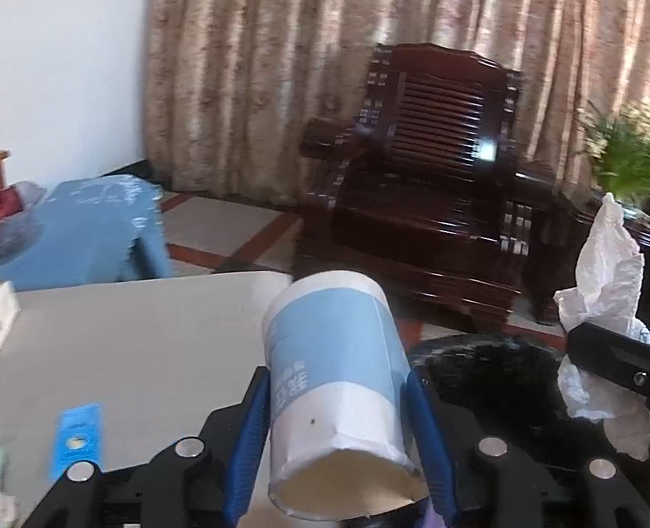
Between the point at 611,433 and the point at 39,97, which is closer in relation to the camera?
the point at 611,433

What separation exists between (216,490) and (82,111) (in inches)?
92.89

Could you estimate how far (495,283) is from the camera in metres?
1.14

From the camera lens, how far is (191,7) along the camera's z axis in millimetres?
1732

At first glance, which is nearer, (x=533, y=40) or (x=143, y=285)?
(x=143, y=285)

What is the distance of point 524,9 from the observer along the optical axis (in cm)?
131.4

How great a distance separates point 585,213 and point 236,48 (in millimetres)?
1884

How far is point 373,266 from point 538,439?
2.955ft

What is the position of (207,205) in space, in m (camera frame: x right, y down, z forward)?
(-0.674, -0.334, 2.084)

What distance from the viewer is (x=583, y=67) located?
1333 millimetres

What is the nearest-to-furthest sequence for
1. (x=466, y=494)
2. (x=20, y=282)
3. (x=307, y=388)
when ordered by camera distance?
(x=466, y=494), (x=307, y=388), (x=20, y=282)

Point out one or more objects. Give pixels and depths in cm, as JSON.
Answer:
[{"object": "plant", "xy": [637, 153], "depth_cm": 99.6}, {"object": "beige table", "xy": [124, 338], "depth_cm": 39.0}, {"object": "blue card", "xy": [76, 437], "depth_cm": 25.6}, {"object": "blue stool", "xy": [93, 227], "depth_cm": 64.4}, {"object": "black trash bin", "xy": [501, 369], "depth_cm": 38.9}]

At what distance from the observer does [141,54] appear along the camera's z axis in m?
2.03

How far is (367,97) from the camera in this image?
1.58 meters

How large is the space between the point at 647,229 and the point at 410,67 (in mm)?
1251

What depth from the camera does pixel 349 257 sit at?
4.145 feet

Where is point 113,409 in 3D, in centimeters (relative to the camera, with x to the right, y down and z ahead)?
(-20.3, 13.6, 30.1)

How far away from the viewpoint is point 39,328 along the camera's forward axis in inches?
14.84
